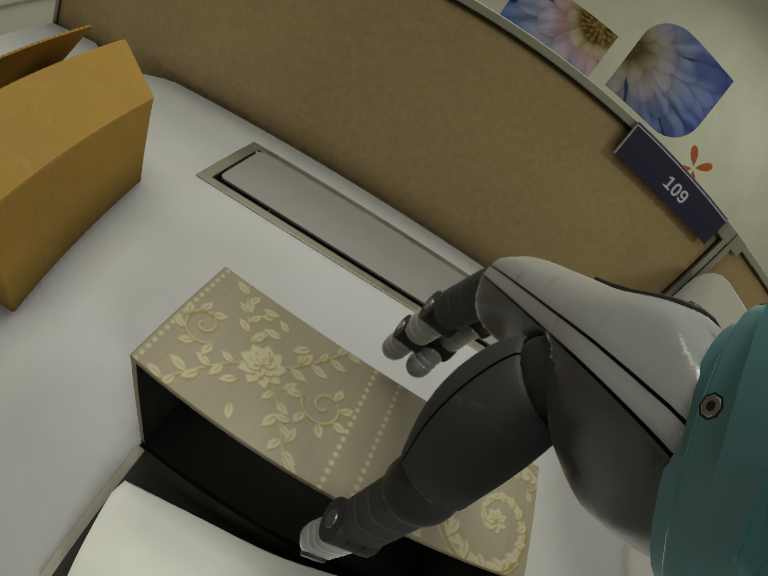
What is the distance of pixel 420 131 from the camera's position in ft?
1.530

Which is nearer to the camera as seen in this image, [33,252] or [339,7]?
[33,252]

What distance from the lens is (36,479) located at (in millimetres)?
149

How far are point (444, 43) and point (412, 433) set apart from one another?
441 mm

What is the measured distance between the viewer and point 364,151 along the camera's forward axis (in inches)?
19.77

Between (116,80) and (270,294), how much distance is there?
229 mm

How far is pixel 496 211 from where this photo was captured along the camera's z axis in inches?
19.70

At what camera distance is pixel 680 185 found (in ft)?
1.266

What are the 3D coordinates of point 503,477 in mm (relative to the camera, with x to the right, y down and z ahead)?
(28, 44, 82)

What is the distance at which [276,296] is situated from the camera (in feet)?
1.102

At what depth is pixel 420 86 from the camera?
1.419 ft

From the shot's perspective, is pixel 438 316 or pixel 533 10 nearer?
pixel 438 316

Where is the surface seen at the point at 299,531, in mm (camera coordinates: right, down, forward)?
(-53, 153, 214)

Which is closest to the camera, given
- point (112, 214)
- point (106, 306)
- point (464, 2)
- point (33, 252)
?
point (33, 252)

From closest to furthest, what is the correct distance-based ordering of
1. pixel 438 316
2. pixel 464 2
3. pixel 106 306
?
pixel 438 316, pixel 106 306, pixel 464 2

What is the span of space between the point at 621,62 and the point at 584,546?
236.2 cm

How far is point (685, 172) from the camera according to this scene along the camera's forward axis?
0.375m

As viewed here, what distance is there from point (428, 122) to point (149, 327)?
382mm

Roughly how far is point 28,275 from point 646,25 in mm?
2600

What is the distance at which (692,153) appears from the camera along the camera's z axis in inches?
71.94

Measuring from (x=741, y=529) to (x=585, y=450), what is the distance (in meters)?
0.034

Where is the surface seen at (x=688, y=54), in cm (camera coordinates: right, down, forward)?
(173.9, -133.4, 151.1)

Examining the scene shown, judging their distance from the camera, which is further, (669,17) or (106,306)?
(669,17)
